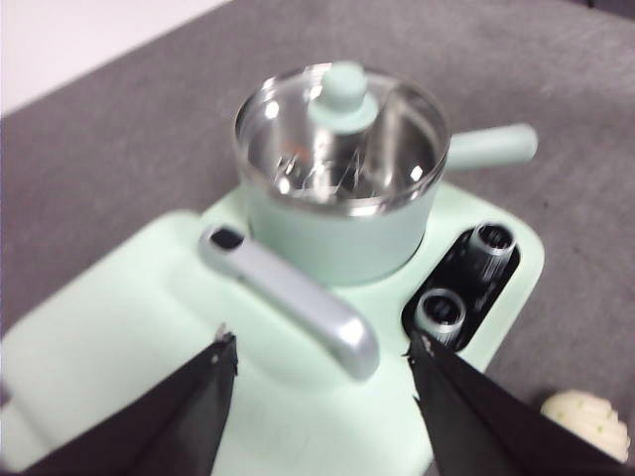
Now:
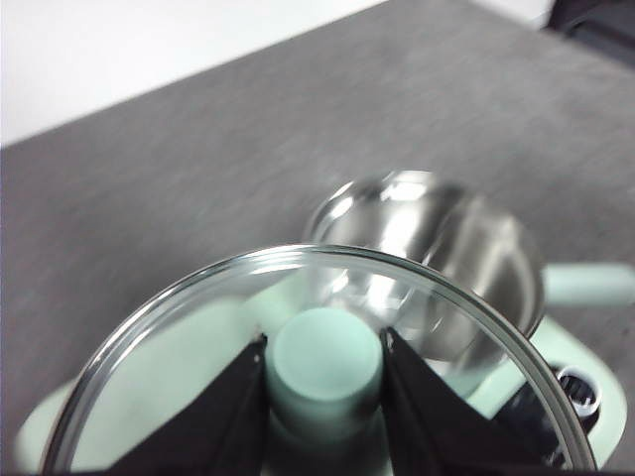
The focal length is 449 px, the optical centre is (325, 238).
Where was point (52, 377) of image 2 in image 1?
hidden
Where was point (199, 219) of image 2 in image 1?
[149, 175]
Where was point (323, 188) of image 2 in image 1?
hidden
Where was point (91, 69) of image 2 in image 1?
[25, 59]
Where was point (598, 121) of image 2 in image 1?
[510, 37]
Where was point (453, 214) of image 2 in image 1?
hidden
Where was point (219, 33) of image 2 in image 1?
[143, 10]
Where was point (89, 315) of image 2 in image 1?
[58, 270]
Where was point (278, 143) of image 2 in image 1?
[214, 100]
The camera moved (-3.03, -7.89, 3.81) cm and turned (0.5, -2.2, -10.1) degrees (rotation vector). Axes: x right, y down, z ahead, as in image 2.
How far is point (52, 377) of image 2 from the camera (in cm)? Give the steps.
Match in image 1: hidden, so can't triangulate
Estimated depth ≈ 36.9 cm
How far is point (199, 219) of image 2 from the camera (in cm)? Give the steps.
Match in image 1: (149, 175)
Lens distortion: small
With the camera's turn undone = (149, 175) rotated by (-0.5, 2.2, 10.1) degrees = (182, 152)
Shift in y = 152 - 219 = -67 px
Pixels from centre = 152 - 238 = -86 px
Depth = (focal length · move down - pixels from centre · move ahead) / shift = (449 · (-7.89) - (-86) · 3.81) / (-67) = (-3542.61 - (-327.66)) / (-67) = -3214.95 / (-67) = 48.0 cm
